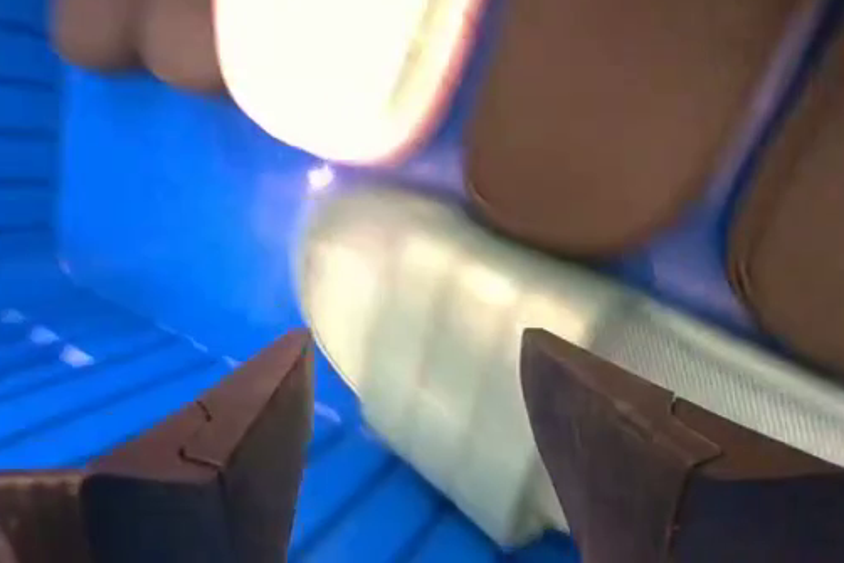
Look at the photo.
Which horizontal direction does the bin located at (x=73, y=200) take toward the textured footbed located at (x=824, y=251) in this image, right or left?
(1) right
(2) left
(1)
The textured footbed located at (x=824, y=251) is the goal; which way does the bin located at (x=73, y=200) move relative to the camera: farther or closer?
(1) closer
(2) farther
(1)
